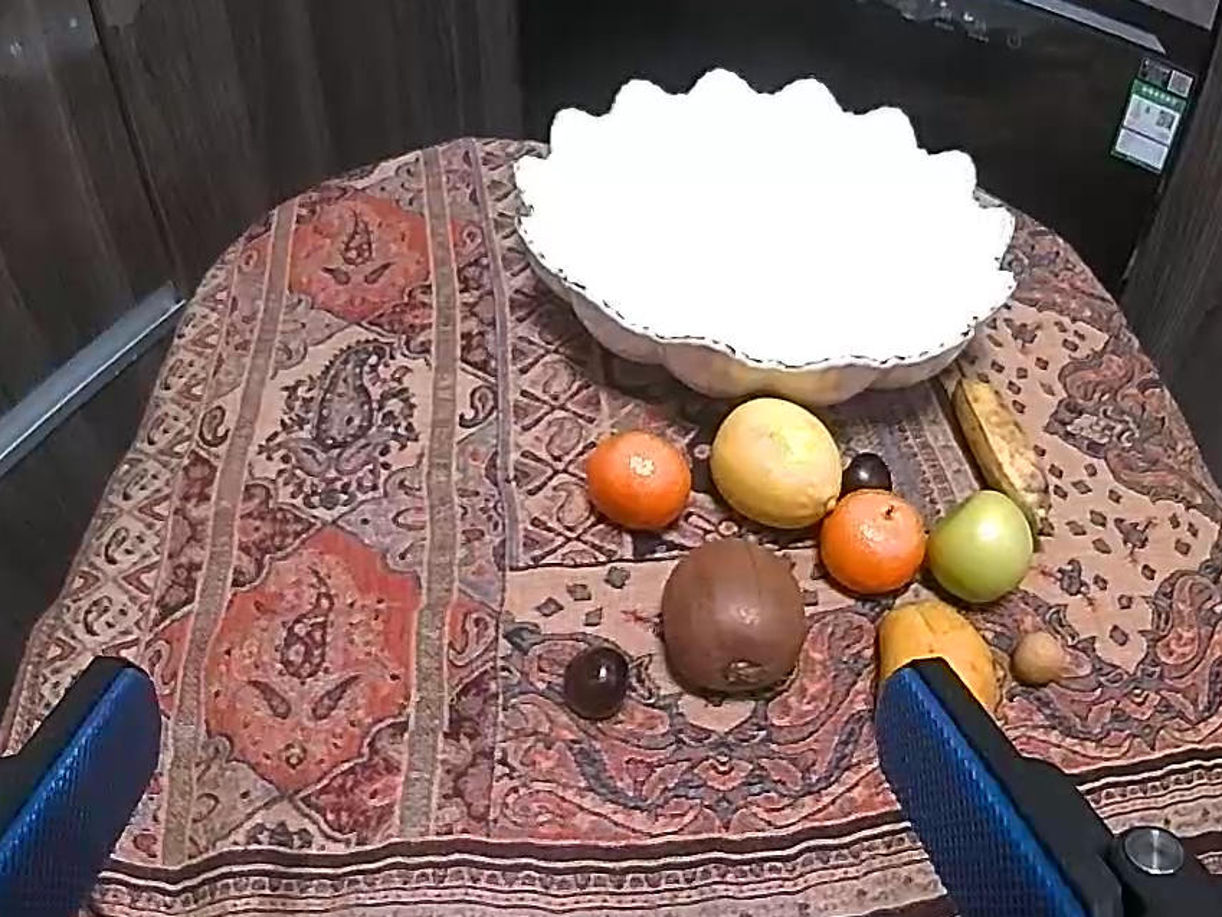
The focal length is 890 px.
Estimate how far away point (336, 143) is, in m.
0.723
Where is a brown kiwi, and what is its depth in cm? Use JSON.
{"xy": [731, 602], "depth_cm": 32.0}
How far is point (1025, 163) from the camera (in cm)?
59.9
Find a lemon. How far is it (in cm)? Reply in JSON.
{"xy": [772, 452], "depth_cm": 37.0}
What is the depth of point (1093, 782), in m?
0.289
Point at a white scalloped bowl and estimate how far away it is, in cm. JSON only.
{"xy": [691, 218], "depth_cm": 54.8}
